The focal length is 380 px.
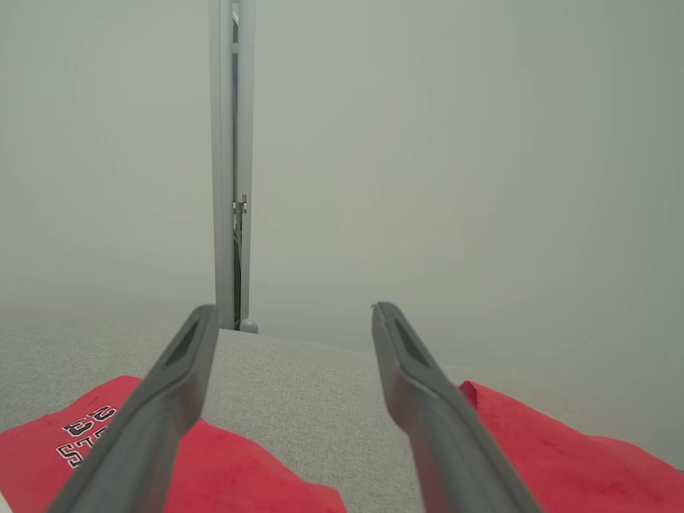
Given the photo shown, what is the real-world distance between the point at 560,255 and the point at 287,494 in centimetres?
65.7

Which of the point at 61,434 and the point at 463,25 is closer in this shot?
the point at 61,434

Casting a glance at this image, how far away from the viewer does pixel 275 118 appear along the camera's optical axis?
0.676 metres

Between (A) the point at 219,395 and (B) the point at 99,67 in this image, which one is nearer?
(A) the point at 219,395

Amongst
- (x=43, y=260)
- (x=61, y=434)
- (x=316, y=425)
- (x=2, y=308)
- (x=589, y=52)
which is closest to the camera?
(x=61, y=434)

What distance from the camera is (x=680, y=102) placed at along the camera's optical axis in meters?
0.621

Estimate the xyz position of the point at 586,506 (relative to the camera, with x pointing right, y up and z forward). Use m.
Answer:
(0.158, -0.161, 0.251)

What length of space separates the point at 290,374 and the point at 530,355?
0.539 metres

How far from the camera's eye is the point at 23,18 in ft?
2.111

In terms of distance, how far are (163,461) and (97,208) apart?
2.724 ft

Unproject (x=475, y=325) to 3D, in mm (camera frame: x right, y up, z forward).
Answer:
(245, -131, 741)

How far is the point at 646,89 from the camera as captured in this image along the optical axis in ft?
2.039

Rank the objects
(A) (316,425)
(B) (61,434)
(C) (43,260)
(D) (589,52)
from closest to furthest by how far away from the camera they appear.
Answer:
(B) (61,434)
(A) (316,425)
(D) (589,52)
(C) (43,260)

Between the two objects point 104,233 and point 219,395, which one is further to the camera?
point 104,233

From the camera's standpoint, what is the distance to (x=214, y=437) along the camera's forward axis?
0.751 ft

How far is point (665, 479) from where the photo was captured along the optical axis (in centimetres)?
28.6

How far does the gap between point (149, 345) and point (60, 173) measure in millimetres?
545

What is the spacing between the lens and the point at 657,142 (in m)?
0.638

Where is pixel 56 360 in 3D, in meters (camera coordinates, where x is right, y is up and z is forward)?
(-0.295, -0.107, 0.350)

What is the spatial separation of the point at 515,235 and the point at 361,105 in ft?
1.122

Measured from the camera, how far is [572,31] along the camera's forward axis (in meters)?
0.611

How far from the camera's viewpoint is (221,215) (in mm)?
726

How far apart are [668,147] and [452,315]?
1.350 ft
